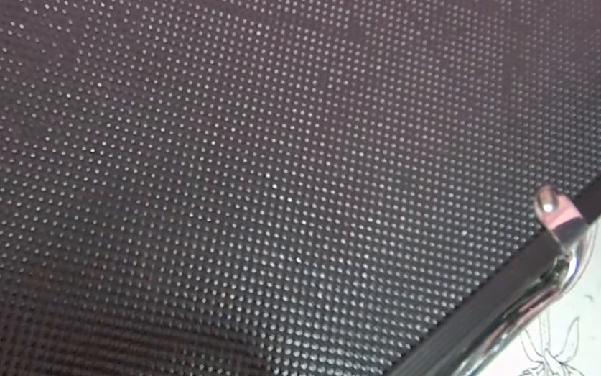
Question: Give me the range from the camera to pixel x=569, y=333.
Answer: 22.7 centimetres.

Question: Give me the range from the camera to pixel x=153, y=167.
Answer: 10.7 centimetres.

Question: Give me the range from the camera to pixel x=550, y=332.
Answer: 22.3 centimetres.

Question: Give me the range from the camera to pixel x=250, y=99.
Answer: 11.9 centimetres.

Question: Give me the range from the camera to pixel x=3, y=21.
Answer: 9.8 centimetres.

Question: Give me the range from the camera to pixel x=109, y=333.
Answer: 9.7 centimetres.

